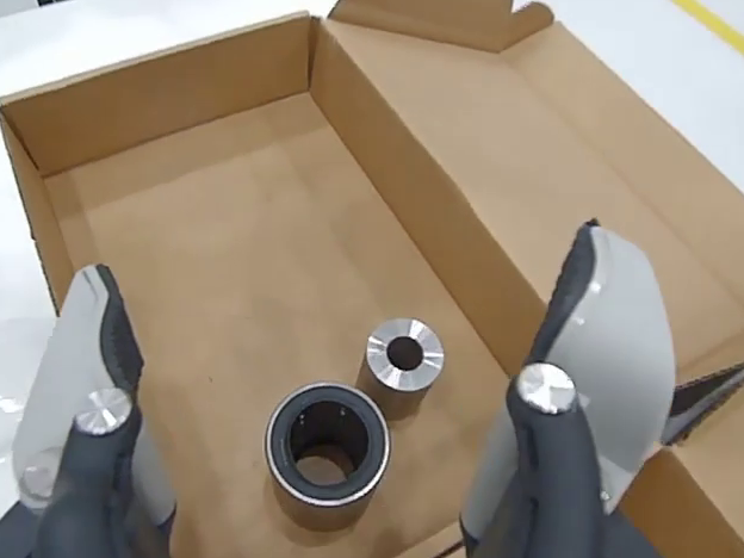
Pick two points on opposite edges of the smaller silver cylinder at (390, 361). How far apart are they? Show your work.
True size ≈ 3.7 cm
Endpoints: (366, 345), (430, 387)
Apparent size = √((430 − 366)² + (387 − 345)²) = 77 px
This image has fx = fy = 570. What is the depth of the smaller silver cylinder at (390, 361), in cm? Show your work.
Distance from the camera = focal length × true size / apparent size = 570 × 3.7 / 77 = 27.4 cm
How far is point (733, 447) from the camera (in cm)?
25.7
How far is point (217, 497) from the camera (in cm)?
28.7
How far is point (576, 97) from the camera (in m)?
0.479
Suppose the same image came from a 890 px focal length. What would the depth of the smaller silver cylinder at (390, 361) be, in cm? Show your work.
Distance from the camera = focal length × true size / apparent size = 890 × 3.7 / 77 = 42.8 cm
